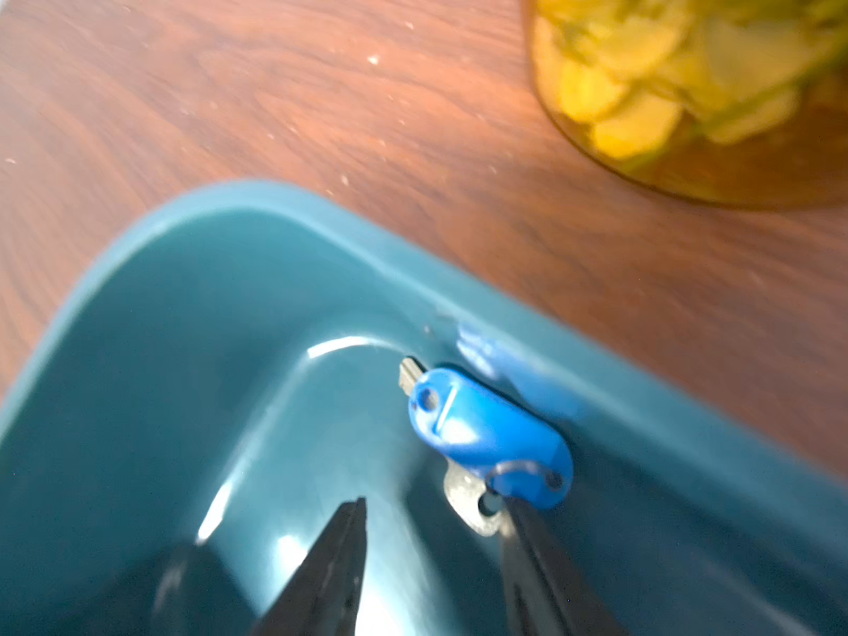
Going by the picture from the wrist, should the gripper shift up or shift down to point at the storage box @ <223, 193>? up
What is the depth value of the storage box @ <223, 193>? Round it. approx. 3 in
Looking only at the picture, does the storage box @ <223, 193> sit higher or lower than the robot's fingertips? higher
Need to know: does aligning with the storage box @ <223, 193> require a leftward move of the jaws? yes
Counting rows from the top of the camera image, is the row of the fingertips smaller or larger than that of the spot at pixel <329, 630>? smaller
